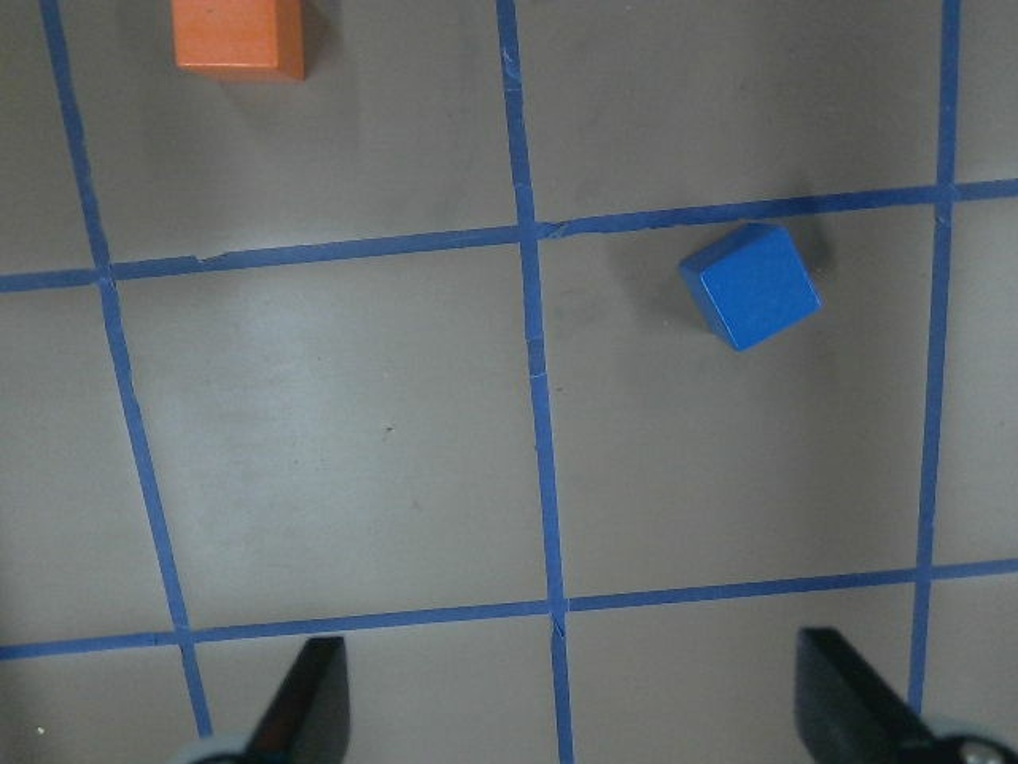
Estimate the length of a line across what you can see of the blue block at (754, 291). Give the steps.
Actual size ≈ 5.9 cm
Opposite edges: (725, 237), (776, 331)
Apparent size = √((776 − 725)² + (331 − 237)²) = 107 px
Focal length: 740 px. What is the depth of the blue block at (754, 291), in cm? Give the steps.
Depth = focal length × actual size / apparent size = 740 × 5.9 / 107 = 40.8 cm
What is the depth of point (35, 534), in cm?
46.6
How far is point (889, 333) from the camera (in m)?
0.437
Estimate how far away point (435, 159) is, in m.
0.412
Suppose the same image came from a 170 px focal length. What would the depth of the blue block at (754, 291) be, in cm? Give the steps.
Depth = focal length × actual size / apparent size = 170 × 5.9 / 107 = 9.4 cm
